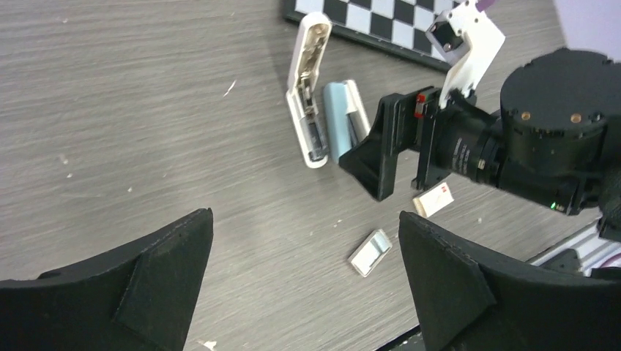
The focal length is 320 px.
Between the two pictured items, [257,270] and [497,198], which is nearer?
[257,270]

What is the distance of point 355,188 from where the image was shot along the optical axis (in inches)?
16.73

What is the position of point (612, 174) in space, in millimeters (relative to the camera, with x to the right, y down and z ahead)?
(180, -2, 187)

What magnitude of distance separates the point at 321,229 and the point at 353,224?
0.046m

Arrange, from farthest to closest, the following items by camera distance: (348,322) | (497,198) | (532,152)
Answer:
1. (497,198)
2. (348,322)
3. (532,152)

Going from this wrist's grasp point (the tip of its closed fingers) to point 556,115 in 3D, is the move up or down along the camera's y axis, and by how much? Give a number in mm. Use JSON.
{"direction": "up", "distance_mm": 50}

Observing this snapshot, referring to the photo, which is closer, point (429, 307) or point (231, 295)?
point (429, 307)

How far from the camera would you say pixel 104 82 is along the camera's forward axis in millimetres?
332

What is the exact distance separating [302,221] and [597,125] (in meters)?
0.294

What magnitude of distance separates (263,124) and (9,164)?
0.822 ft

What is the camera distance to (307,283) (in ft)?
1.275

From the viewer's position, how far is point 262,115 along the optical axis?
1.277ft

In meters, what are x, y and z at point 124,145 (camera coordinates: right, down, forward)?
(-0.197, -0.034, 0.333)

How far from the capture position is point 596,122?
157mm

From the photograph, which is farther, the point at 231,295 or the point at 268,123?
the point at 268,123

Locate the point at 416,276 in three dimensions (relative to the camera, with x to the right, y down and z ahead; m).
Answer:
(0.042, 0.039, 0.125)

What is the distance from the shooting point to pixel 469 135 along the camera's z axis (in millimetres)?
258

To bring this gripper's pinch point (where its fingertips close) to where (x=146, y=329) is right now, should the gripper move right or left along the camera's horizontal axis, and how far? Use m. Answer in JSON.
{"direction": "left", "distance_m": 0.044}

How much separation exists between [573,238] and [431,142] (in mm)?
504

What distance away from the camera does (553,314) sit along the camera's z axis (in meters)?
0.055

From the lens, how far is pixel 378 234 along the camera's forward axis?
417 millimetres

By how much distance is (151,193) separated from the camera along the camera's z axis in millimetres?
337

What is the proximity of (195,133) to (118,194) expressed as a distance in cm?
10.2

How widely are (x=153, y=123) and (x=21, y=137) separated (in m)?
0.117

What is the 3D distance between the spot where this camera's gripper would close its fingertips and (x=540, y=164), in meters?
0.153

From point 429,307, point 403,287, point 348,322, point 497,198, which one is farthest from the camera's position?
point 497,198

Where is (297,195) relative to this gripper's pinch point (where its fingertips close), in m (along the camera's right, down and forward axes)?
(-0.013, 0.005, 0.246)
